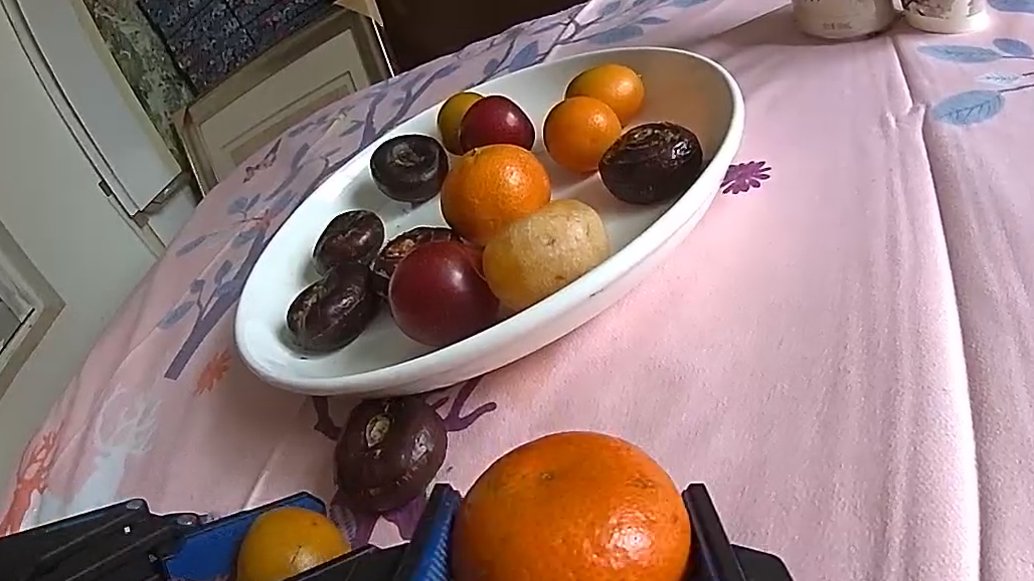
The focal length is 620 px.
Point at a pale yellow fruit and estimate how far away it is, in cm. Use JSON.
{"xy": [543, 251], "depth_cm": 19.1}
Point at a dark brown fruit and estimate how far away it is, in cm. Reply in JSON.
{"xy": [392, 446], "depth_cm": 18.7}
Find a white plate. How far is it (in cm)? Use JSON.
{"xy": [694, 92], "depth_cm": 27.2}
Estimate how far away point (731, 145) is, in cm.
20.5
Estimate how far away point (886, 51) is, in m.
0.28
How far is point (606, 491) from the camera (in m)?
0.10
